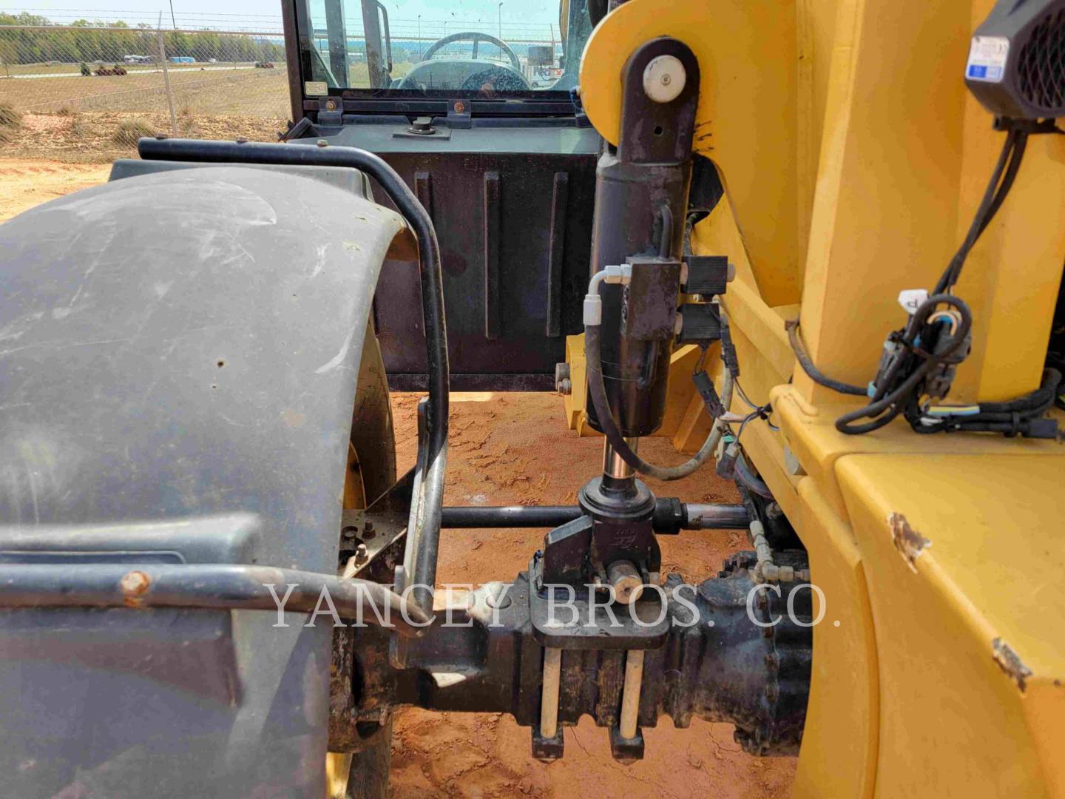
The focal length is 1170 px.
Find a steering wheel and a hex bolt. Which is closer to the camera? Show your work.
Steering wheel: pixel (475, 40), depth ≈ 425.5 cm
Hex bolt: pixel (631, 692), depth ≈ 208.5 cm
Compare the depths: 208.5 < 425.5
Closer to the camera: hex bolt
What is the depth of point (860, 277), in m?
1.839
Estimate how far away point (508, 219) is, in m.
3.593
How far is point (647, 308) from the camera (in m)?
2.013
